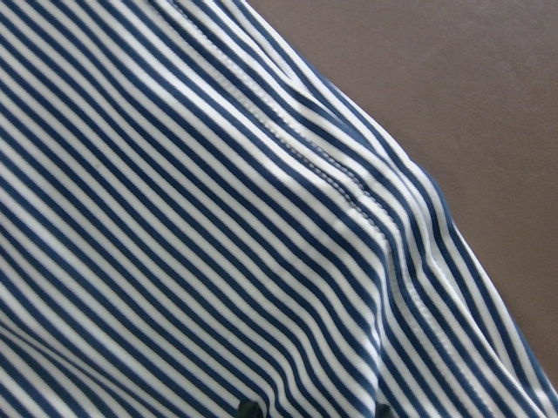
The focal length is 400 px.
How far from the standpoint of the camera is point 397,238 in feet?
0.54

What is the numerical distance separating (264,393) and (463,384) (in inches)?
3.17

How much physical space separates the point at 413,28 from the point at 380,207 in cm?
8.5

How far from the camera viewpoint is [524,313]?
0.18 m

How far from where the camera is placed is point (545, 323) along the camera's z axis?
175mm

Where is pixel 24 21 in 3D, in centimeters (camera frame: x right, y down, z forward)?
(-10.7, -7.8, 16.8)

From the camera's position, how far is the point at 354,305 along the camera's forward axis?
0.524 ft

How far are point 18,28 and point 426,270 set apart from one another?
199 millimetres

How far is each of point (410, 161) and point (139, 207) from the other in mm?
117

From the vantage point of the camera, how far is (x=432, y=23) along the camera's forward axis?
18.1cm

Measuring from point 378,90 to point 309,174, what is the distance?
52 mm

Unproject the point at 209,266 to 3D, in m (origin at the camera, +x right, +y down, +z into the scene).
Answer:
(-0.028, 0.024, 0.163)

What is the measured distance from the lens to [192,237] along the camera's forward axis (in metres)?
0.17

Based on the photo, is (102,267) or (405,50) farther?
(405,50)

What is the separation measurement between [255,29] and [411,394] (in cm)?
16.9

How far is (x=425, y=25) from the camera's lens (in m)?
0.18

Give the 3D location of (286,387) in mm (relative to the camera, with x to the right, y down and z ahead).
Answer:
(3, 73, 162)

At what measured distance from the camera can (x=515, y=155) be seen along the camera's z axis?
0.18 meters

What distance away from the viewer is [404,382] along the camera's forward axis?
16.5cm
